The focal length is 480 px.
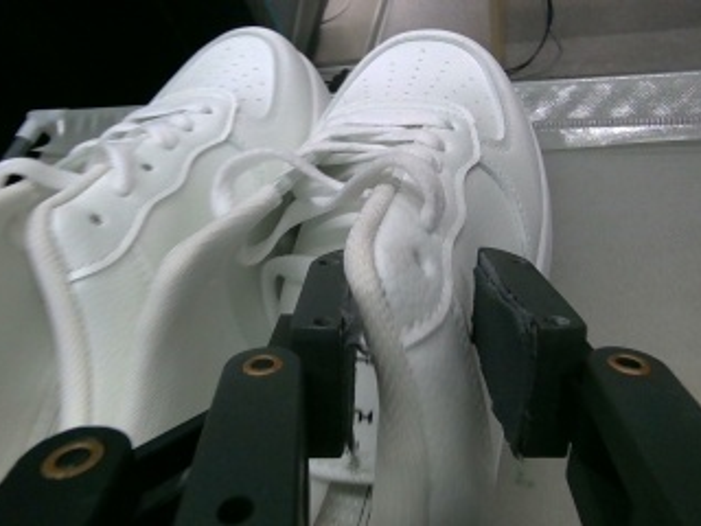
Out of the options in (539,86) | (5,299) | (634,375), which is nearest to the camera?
(634,375)

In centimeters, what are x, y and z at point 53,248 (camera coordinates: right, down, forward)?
(-8.0, -0.4, 13.3)

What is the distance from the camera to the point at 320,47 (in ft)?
5.614

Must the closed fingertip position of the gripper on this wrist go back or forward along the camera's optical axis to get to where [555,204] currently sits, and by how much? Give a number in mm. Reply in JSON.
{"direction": "forward", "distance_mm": 97}

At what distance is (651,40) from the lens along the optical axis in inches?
48.49

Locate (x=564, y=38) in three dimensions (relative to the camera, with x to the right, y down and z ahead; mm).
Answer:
(620, -652, 1339)

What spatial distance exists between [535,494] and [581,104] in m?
0.173

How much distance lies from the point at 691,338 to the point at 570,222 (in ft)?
0.212

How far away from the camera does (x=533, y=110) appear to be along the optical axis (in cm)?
23.1

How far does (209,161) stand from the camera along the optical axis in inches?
6.84

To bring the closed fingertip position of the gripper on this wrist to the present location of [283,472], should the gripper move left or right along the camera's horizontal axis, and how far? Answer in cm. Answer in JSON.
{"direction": "left", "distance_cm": 2.3}

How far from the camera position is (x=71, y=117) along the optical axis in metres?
0.350

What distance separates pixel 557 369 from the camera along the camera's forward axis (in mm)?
70

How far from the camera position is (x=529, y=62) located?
1340 mm

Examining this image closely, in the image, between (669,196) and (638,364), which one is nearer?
(638,364)

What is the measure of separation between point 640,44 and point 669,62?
99 mm

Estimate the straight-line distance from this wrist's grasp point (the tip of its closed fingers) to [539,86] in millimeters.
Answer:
170

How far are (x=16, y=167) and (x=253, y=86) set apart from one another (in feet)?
0.318

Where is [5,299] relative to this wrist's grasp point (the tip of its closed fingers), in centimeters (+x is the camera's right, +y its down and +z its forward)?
(-12.9, 0.5, 5.1)

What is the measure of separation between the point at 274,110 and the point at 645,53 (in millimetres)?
1392

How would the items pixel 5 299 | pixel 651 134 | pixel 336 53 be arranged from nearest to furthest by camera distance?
pixel 5 299, pixel 651 134, pixel 336 53

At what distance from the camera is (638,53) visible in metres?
1.227

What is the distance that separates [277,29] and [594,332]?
58.07 inches

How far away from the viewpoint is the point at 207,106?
19.4cm

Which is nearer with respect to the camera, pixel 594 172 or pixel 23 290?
pixel 23 290

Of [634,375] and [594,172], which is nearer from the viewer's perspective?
[634,375]

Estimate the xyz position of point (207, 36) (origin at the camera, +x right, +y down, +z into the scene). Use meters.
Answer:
(-0.346, -0.549, 1.169)
